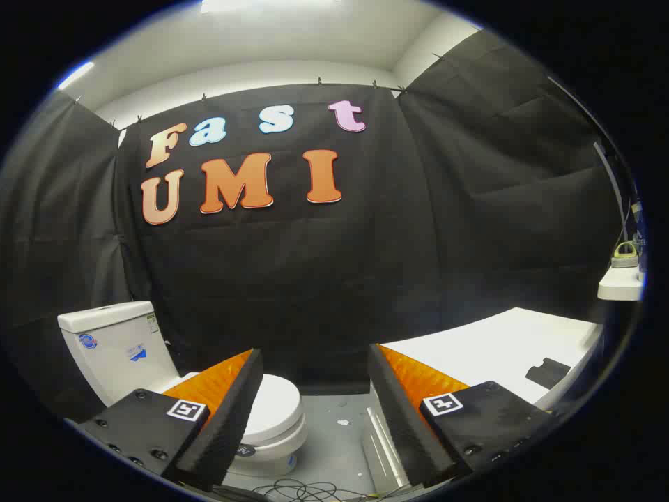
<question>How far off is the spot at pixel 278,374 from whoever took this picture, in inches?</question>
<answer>About 48 inches.</answer>
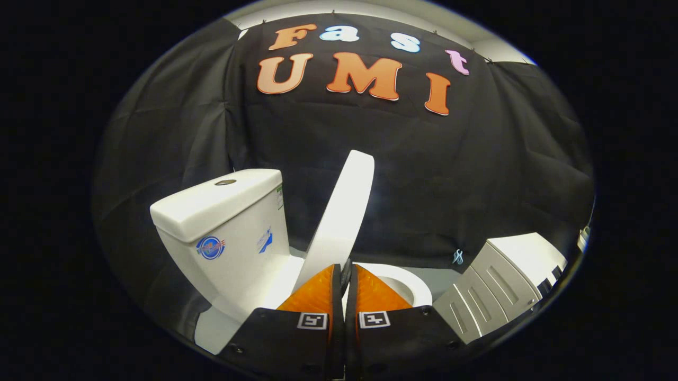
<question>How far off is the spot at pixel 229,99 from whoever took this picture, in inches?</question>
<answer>About 31 inches.</answer>
